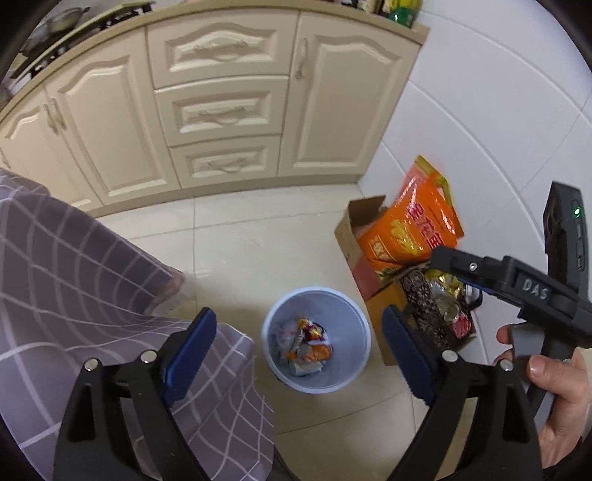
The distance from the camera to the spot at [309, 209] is 0.973 m.
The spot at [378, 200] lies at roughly 0.829 m from the camera.
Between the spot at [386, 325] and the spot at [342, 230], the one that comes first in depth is the spot at [386, 325].
